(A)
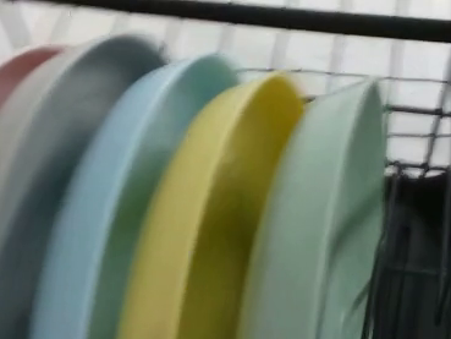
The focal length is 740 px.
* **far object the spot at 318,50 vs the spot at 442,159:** The spot at 318,50
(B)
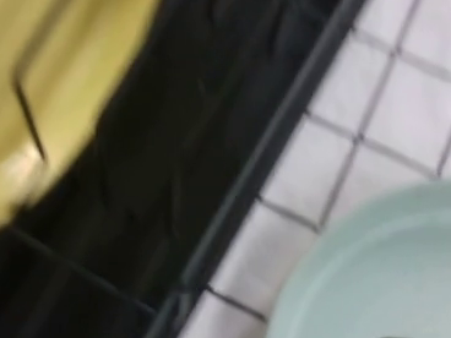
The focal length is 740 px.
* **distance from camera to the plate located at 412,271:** 0.330 metres
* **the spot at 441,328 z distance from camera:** 0.326 metres
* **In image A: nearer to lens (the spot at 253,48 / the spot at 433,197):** The spot at 433,197
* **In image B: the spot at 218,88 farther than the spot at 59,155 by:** 0.053 metres
